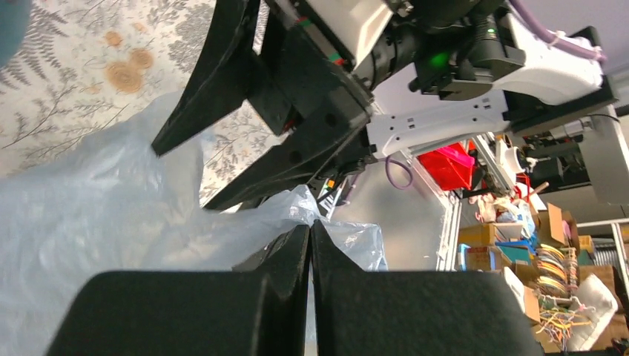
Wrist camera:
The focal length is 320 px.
Query: Work out whether point (445, 171) or point (495, 206) is the more distant one.
Result: point (495, 206)
Query: How much more remote from the camera is point (529, 131) than point (558, 75)? Report lengths in cm. Round it. Write numbers in words.
Result: twelve centimetres
Query: What's the range from the camera to point (523, 253)? Report lengths in cm. Round it. Write numbers in words.
Result: two hundred seventy-seven centimetres
